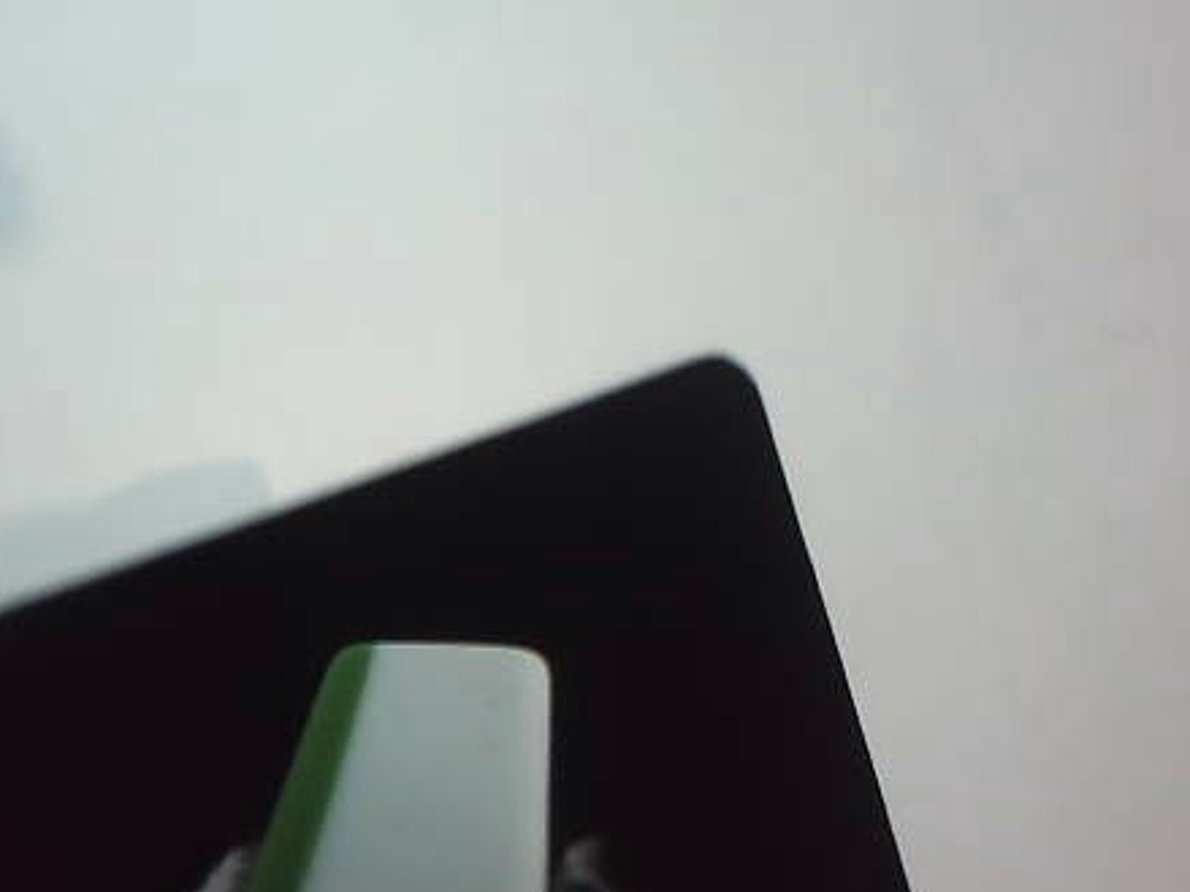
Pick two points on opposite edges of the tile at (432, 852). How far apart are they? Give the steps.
True size ≈ 2.2 cm
Edges: (252, 851), (548, 854)
Size in pixels = √((548 − 252)² + (854 − 851)²) = 296 px
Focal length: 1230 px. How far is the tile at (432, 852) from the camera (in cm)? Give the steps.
Depth = focal length × true size / size in pixels = 1230 × 2.2 / 296 = 9.1 cm
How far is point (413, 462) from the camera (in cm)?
23.9
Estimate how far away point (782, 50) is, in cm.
34.6
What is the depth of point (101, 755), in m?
0.190
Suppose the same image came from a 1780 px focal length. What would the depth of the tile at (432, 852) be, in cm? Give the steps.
Depth = focal length × true size / size in pixels = 1780 × 2.2 / 296 = 13.2 cm
